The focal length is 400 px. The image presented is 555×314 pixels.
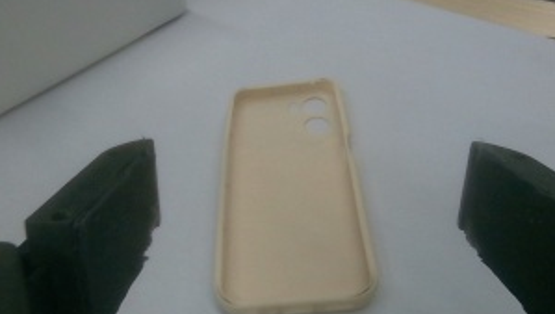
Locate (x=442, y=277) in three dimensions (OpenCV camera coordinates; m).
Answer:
(0.081, 0.059, 0.202)

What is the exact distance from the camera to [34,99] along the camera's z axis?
1.137 feet

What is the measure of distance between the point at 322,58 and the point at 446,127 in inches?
4.67

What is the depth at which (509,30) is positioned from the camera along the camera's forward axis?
1.064 ft

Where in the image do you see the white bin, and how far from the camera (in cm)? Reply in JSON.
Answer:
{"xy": [19, 23], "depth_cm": 30.6}

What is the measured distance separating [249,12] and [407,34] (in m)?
0.157

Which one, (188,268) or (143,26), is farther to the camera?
(143,26)

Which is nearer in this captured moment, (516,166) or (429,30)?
(516,166)

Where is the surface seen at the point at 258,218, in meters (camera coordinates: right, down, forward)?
(-0.011, 0.035, 0.238)

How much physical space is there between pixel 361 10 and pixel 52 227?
366 mm

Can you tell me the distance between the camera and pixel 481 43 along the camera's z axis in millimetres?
317

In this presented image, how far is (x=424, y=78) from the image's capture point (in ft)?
0.982

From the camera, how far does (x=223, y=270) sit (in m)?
0.218

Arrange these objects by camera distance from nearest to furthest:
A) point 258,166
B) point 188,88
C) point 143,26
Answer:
point 258,166 → point 188,88 → point 143,26

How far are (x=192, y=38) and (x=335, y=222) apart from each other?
242mm

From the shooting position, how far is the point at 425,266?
0.678ft

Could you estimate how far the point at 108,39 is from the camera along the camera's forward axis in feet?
1.196

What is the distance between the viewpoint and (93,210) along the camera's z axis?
6.8cm
